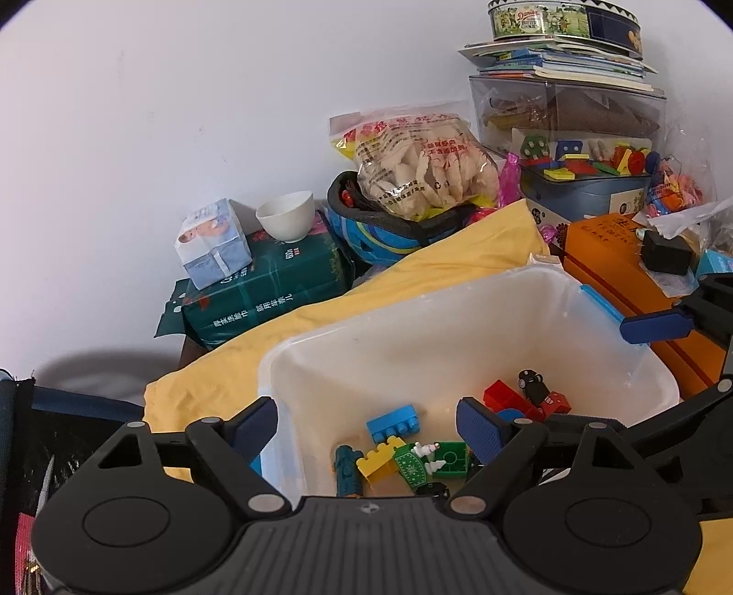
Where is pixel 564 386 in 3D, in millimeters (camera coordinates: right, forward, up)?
(193, 291, -60)

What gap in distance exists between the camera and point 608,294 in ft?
1.25

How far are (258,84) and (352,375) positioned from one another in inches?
20.32

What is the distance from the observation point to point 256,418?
0.12 meters

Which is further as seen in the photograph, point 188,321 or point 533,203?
point 533,203

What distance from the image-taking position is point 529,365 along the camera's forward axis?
1.100ft

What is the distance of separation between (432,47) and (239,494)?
27.92 inches

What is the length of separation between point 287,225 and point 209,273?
141 mm

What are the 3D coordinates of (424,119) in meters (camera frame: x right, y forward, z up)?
(0.100, 0.510, 0.356)

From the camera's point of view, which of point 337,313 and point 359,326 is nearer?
point 359,326

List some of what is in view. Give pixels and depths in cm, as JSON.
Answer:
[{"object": "blue brick", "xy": [393, 424], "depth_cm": 31.7}]

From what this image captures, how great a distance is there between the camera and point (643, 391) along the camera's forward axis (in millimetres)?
179

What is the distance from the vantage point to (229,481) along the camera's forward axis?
0.07 m

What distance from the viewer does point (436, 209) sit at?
0.49 metres

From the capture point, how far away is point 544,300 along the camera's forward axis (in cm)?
28.5

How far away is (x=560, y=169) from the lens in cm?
42.6

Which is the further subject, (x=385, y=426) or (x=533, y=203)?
(x=533, y=203)

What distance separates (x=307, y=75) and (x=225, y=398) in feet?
1.75
